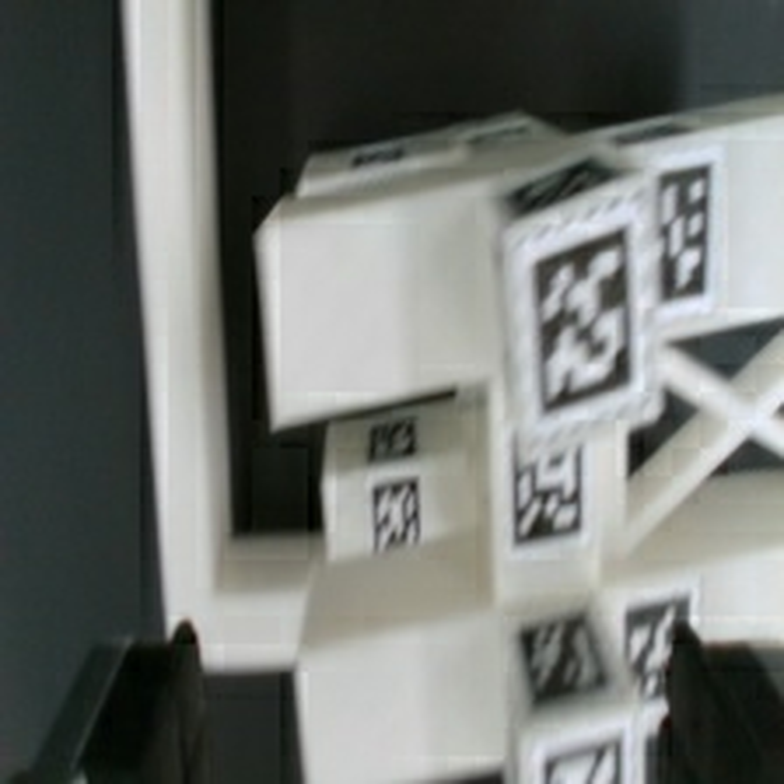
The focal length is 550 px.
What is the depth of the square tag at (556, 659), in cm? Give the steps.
Physical size ≈ 1.9 cm
Edges: (527, 668), (598, 649)
Size in pixels = √((598 - 527)² + (668 - 649)²) = 73 px
Distance from the camera = focal length · physical size / size in pixels = 550 · 1.9 / 73 = 14.3 cm
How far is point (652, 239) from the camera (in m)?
0.116
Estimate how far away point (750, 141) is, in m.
0.144
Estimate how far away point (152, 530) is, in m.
0.266
